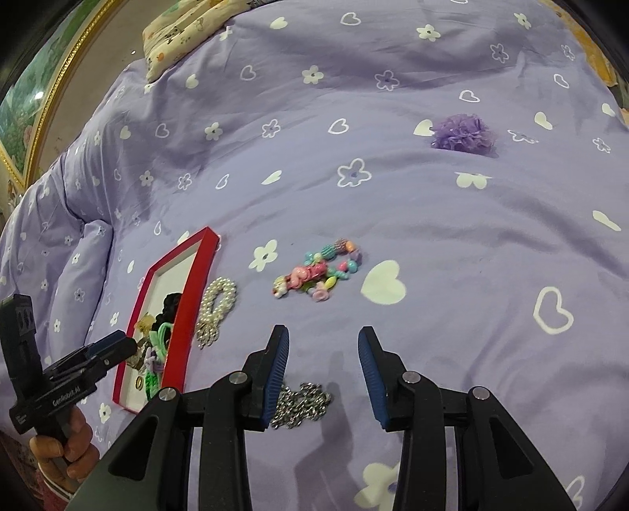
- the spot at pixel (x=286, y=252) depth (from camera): 26.0 cm.
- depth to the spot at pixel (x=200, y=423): 6.4 cm.
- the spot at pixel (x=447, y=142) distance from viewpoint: 22.6 cm.
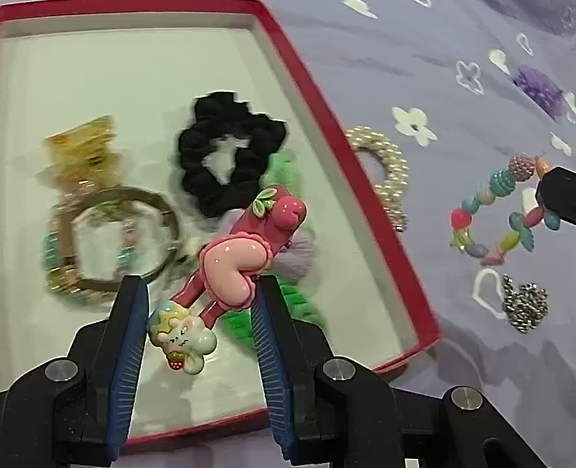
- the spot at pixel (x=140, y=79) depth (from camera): 26.4 cm.
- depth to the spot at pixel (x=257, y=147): 23.9 cm.
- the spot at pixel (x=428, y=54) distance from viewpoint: 40.5 cm.
